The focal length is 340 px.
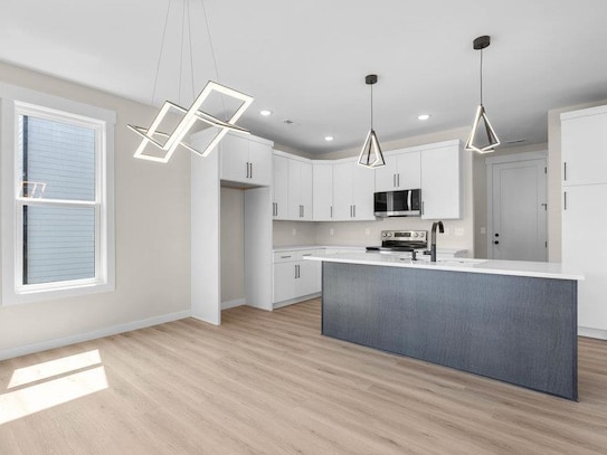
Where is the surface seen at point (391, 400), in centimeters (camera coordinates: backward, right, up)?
(-238, 60, -119)

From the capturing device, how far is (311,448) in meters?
1.84

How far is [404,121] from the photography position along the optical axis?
4841 millimetres

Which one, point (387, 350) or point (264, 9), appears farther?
point (387, 350)

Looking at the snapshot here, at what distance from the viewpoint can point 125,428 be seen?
1.97 m

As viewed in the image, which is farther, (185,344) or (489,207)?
(489,207)

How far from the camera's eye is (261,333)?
3.85m

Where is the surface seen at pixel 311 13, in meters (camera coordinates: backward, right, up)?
(-2.44, 0.05, 1.52)

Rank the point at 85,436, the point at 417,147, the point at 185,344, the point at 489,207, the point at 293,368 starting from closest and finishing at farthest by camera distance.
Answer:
the point at 85,436 < the point at 293,368 < the point at 185,344 < the point at 417,147 < the point at 489,207

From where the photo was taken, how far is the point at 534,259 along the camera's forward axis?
243 inches

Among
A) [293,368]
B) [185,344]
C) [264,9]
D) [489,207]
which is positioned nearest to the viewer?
[264,9]

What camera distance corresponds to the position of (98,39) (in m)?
2.63

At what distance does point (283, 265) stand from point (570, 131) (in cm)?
382

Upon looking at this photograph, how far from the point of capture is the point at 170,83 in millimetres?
3452

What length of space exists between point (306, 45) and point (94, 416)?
314cm

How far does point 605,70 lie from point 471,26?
185 centimetres

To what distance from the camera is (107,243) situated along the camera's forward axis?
12.0 feet

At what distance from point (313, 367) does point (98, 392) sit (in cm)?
166

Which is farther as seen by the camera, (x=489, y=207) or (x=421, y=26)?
(x=489, y=207)

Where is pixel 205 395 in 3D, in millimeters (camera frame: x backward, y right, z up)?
(-2399, -710, -1206)

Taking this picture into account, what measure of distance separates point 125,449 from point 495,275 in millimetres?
2747

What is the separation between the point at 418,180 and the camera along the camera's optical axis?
524 cm

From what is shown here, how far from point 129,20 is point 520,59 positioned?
329 cm
